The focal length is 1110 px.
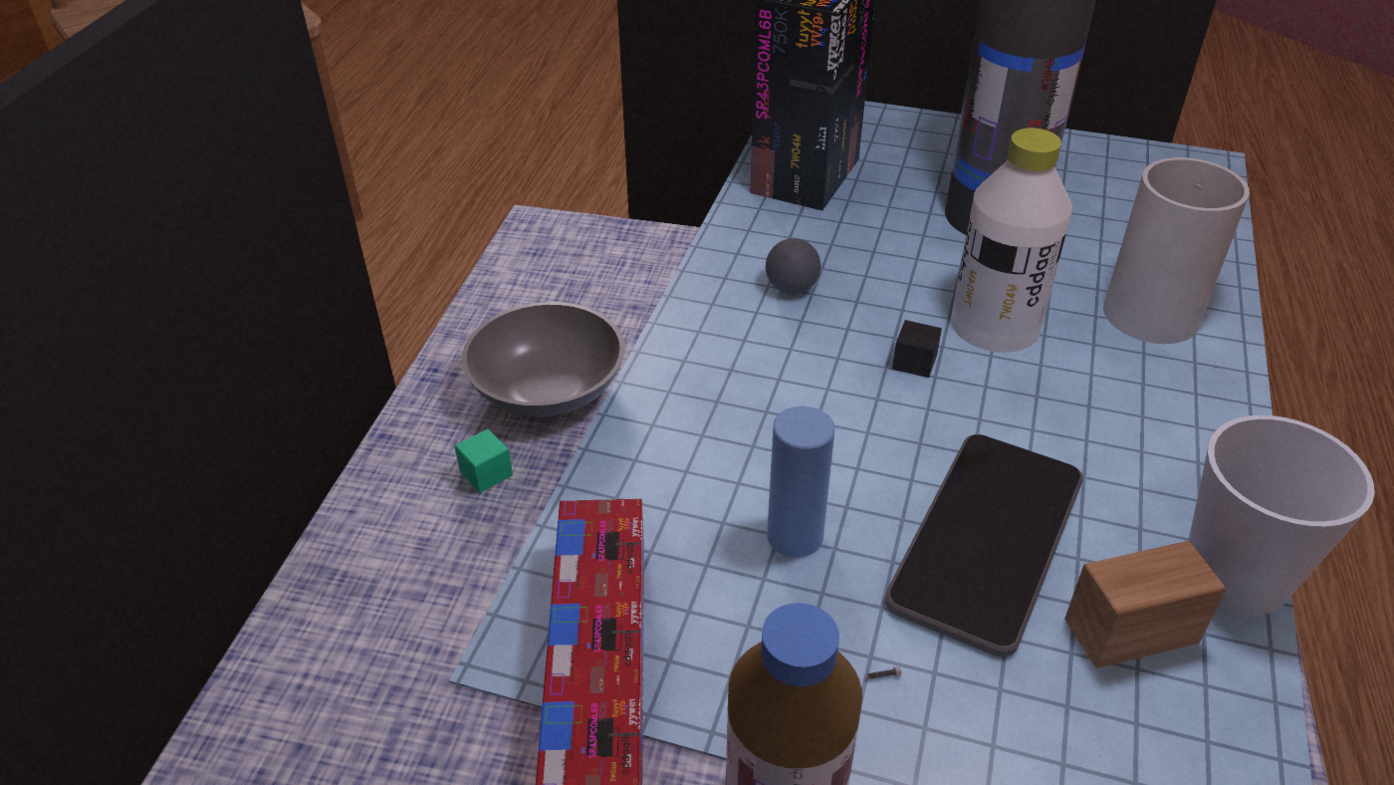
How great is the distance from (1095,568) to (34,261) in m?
0.594

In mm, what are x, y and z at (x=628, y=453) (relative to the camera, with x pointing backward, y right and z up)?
(-687, -42, -38)

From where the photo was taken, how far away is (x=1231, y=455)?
0.595m

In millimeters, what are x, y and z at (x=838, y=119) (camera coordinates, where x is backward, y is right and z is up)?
(-856, 109, 210)

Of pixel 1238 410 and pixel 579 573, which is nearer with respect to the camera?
pixel 579 573

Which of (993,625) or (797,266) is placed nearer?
(993,625)

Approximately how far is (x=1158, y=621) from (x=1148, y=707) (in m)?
0.043

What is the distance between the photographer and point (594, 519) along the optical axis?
596mm

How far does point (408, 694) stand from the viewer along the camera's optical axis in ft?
1.845

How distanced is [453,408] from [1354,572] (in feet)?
5.261

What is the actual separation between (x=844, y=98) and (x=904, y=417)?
283 millimetres

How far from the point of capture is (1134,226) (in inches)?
28.91

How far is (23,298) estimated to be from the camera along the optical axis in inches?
24.23

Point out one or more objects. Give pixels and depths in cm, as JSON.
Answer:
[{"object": "block", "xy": [916, 349], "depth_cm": 72.6}, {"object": "cube", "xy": [484, 460], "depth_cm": 65.3}]

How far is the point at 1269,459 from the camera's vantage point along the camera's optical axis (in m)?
0.597

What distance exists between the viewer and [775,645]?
0.428 m

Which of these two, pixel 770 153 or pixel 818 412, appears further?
pixel 770 153

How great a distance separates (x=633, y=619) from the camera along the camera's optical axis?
547 millimetres
